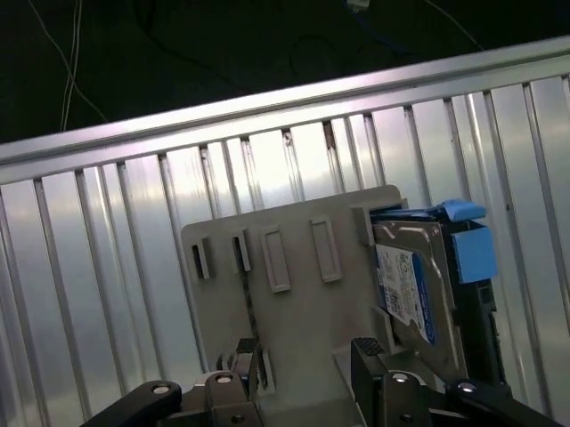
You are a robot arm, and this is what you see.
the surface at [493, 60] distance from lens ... 33.8 cm
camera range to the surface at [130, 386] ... 33.4 cm
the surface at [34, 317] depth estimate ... 33.1 cm
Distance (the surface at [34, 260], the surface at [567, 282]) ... 51.4 cm
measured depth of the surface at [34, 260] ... 33.0 cm
